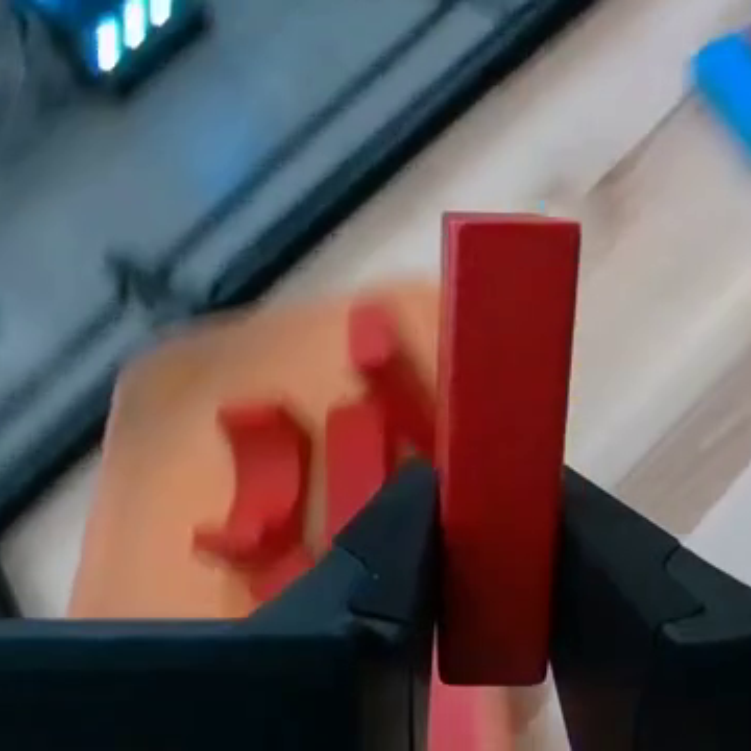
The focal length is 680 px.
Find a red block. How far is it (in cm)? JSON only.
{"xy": [510, 253], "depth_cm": 7.5}
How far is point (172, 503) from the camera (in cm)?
24.9
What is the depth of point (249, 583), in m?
0.254
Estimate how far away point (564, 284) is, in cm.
7.5
